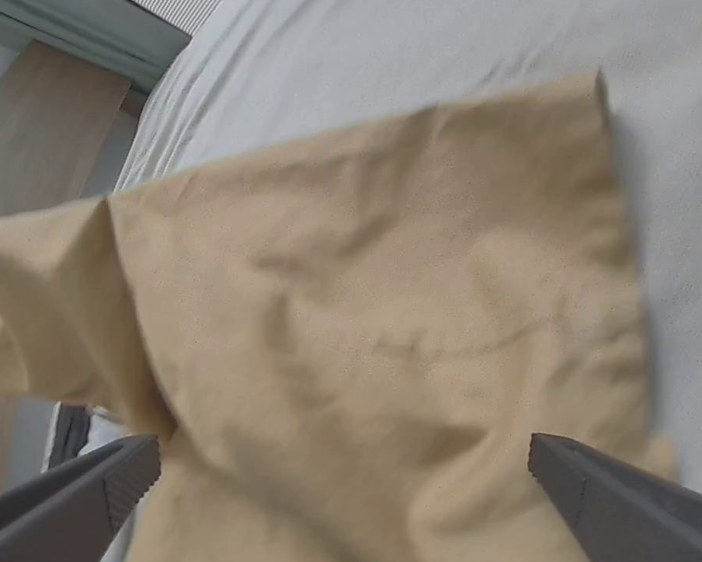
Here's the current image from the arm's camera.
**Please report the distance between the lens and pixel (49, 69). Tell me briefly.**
The camera is 0.992 meters from pixel (49, 69).

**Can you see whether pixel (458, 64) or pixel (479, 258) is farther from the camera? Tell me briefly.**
pixel (458, 64)

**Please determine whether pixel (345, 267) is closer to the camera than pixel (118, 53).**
Yes

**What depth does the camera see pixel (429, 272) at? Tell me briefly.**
Pixel (429, 272) sits about 0.172 meters away.

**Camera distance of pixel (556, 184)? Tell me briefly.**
Depth: 0.138 meters.

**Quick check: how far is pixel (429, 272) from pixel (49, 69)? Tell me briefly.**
approx 1.456 meters

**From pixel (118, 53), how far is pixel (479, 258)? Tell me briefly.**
The distance is about 1.423 meters.

